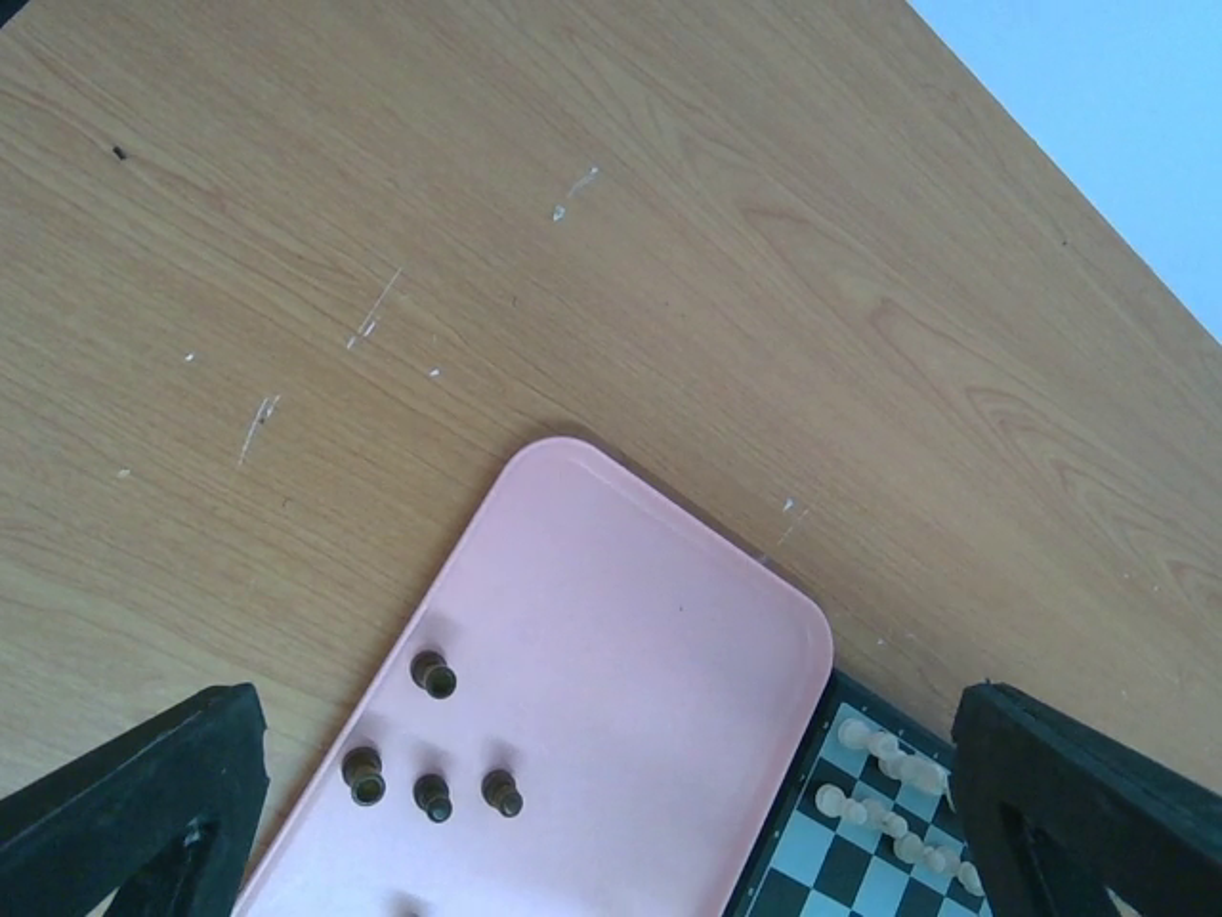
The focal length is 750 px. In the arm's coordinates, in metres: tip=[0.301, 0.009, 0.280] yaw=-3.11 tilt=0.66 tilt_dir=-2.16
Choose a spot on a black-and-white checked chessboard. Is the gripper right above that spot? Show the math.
Black-and-white checked chessboard: pixel (812, 868)
Where the gripper would land: (369, 586)
Offset right in the picture ≈ 0.234 m
Offset up in the picture ≈ -0.160 m
Picture right, in the arm's axes = (cos(yaw), sin(yaw)) = (cos(-3.11), sin(-3.11)) = (-1.000, -0.032)
Picture up, in the arm's axes = (-sin(yaw), cos(yaw)) = (0.032, -1.000)
Move = offset right × picture right + offset up × picture up = 0.234 × (-1.000, -0.032) + (-0.160) × (0.032, -1.000) = (-0.239, 0.153) m
New position = tip + move = (0.301, 0.009) + (-0.239, 0.153) = (0.062, 0.162) m
Distance to move = √((-0.239)² + 0.153²) = 0.284 m
Lined up (within 0.02 m)? 0.284 ≥ 0.02, so no
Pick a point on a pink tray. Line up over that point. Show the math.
Pink tray: pixel (642, 673)
Where the gripper would land: (369, 586)
Offset right in the picture ≈ 0.138 m
Offset up in the picture ≈ -0.049 m
Picture right, in the arm's axes = (cos(yaw), sin(yaw)) = (cos(-3.11), sin(-3.11)) = (-1.000, -0.032)
Picture up, in the arm's axes = (-sin(yaw), cos(yaw)) = (0.032, -1.000)
Move = offset right × picture right + offset up × picture up = 0.138 × (-1.000, -0.032) + (-0.049) × (0.032, -1.000) = (-0.140, 0.045) m
New position = tip + move = (0.301, 0.009) + (-0.140, 0.045) = (0.161, 0.054) m
Distance to move = √((-0.140)² + 0.045²) = 0.147 m
Lined up before moving (within 0.02 m)? 0.147 ≥ 0.02, so no
